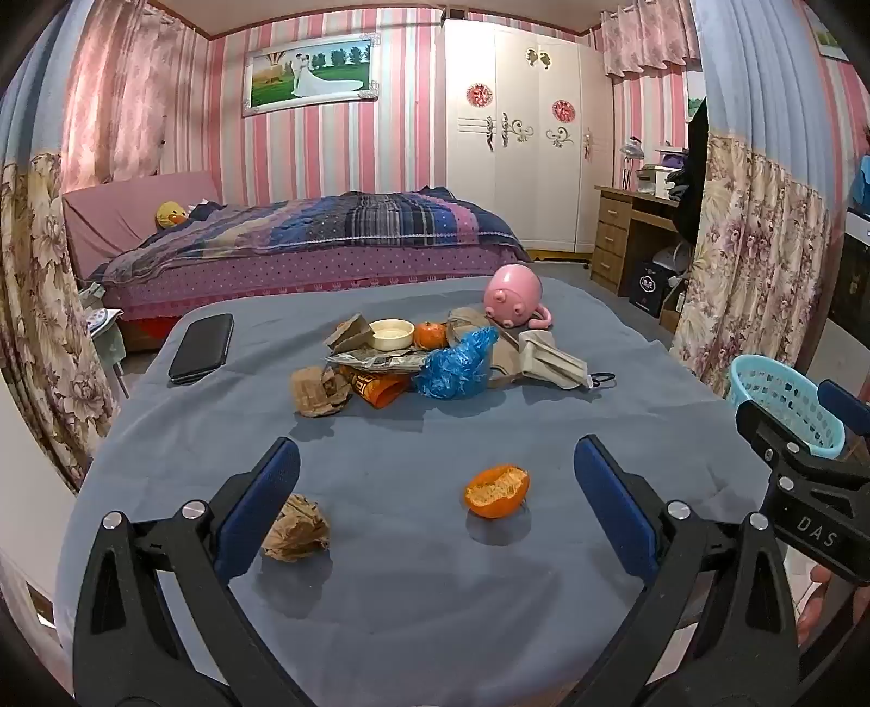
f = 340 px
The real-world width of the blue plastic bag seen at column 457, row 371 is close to 5 centimetres.
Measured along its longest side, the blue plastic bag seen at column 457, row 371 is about 8 centimetres.
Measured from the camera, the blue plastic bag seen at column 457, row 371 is 30 centimetres away.
